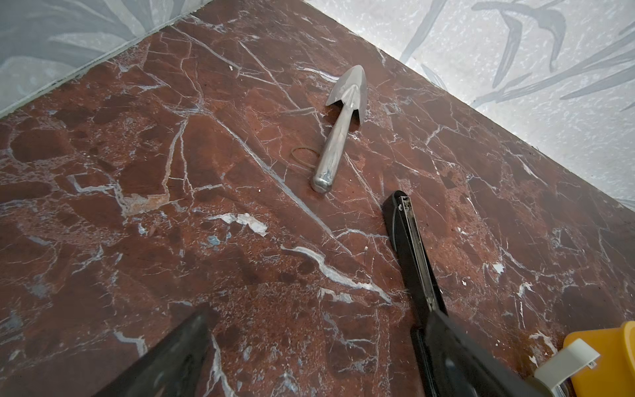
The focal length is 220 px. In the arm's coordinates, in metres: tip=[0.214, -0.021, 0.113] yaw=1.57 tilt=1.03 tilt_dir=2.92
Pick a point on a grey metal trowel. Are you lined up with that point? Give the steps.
Grey metal trowel: at (349, 91)
Spot straight below the gripper: (267, 331)
Error right in the image ≈ 0.088 m
Error up in the image ≈ 0.290 m
Image right, in the arm's axes = (cos(yaw), sin(yaw)) = (cos(1.57), sin(1.57)) = (0.001, 1.000)
Image up, in the arm's axes = (-sin(yaw), cos(yaw)) = (-1.000, 0.001)
Move = error right × image right + error up × image up = 0.088 × (0.001, 1.000) + 0.290 × (-1.000, 0.001) = (-0.290, 0.088) m
New position = tip + move = (0.214, -0.021) + (-0.290, 0.088) = (-0.076, 0.067) m
Length of the move = √((-0.290)² + 0.088²) = 0.303 m
Lined up (within 0.02 m)? 0.303 ≥ 0.02, so no
